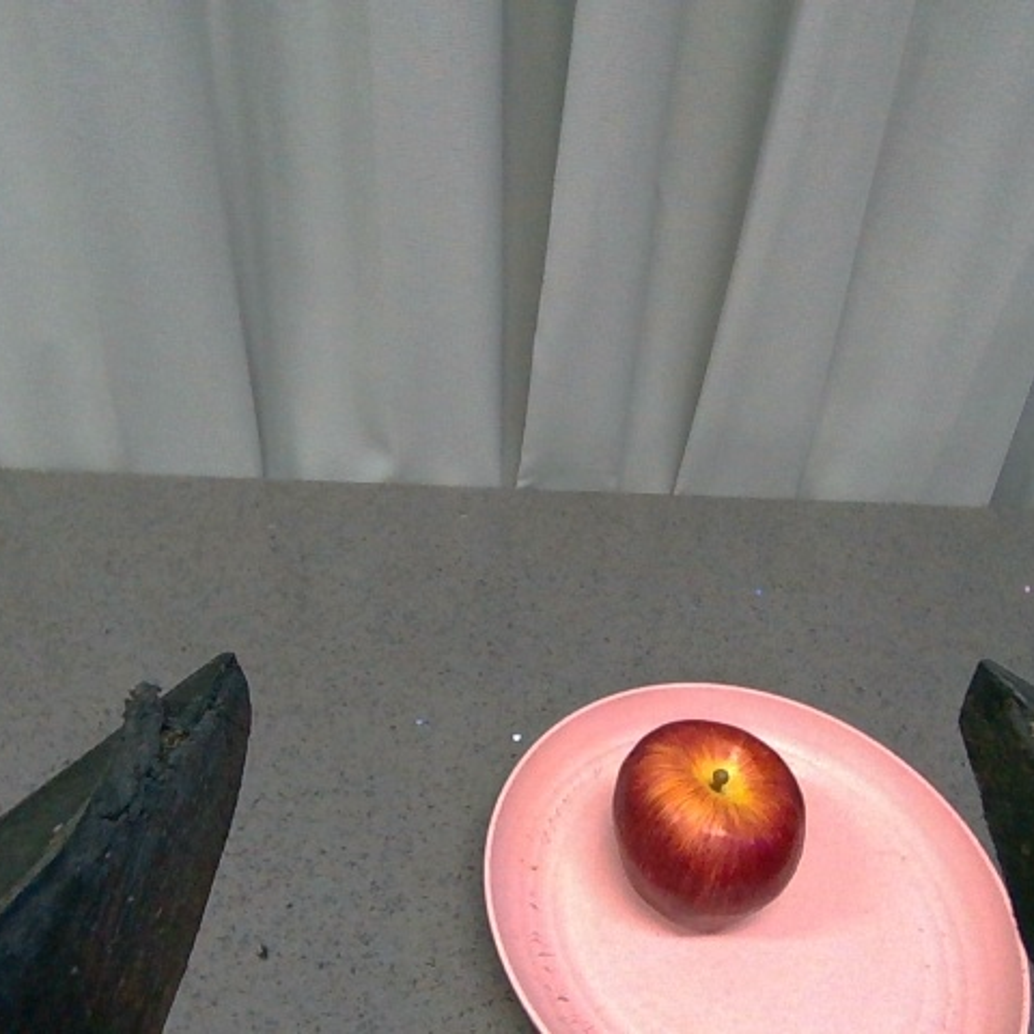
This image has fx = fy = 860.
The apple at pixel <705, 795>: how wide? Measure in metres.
~0.080 m
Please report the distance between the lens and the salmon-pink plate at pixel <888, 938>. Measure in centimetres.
~36.9 cm
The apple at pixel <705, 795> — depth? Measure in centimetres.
~34.6 cm
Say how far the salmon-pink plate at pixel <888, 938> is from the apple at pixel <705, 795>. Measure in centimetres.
~11.2 cm
